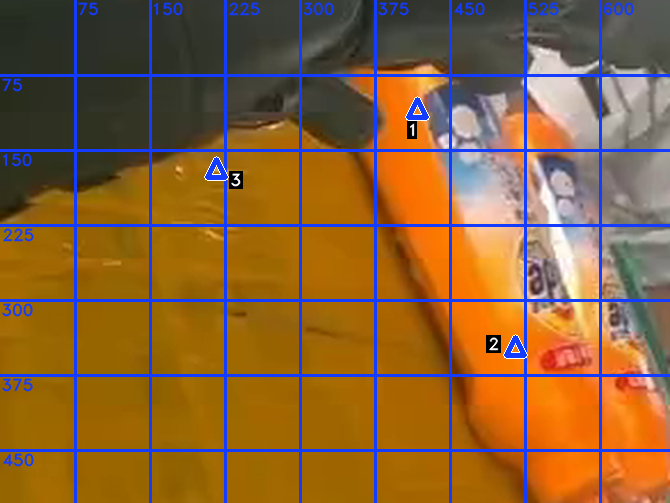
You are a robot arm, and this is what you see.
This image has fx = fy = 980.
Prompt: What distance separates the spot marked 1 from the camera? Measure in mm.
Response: 517 millimeters.

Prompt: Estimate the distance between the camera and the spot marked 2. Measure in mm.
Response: 489 millimeters.

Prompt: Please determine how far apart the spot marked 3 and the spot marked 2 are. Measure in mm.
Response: 168 millimeters.

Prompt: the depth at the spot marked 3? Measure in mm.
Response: 467 millimeters.

